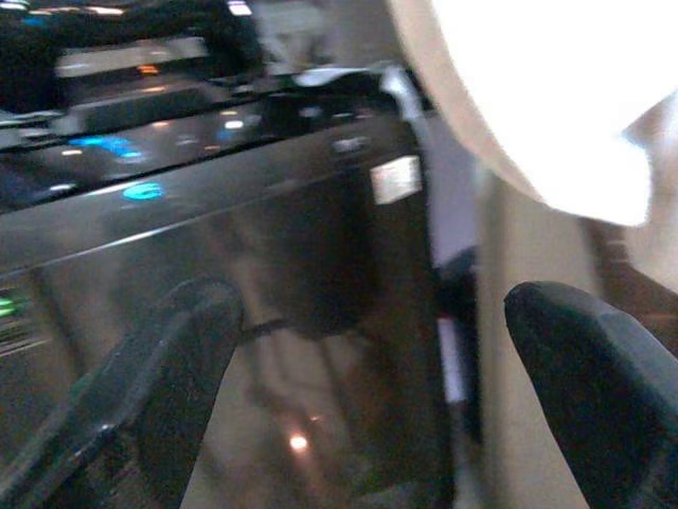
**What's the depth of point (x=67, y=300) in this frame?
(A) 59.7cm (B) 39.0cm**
B

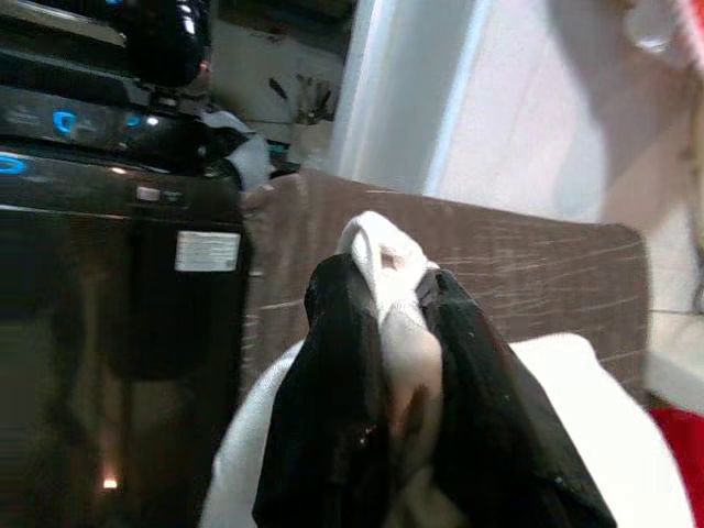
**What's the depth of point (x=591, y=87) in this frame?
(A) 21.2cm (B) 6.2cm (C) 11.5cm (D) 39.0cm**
D

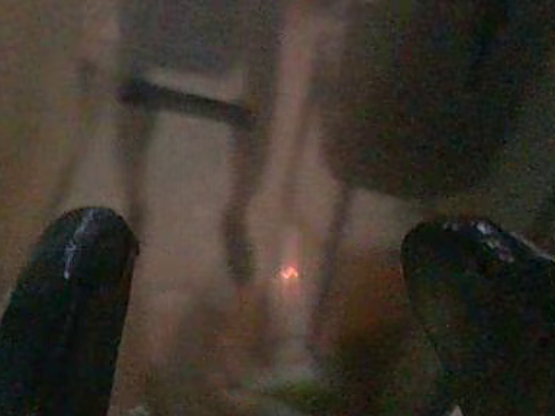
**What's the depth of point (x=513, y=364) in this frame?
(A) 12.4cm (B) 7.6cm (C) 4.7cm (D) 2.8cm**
B

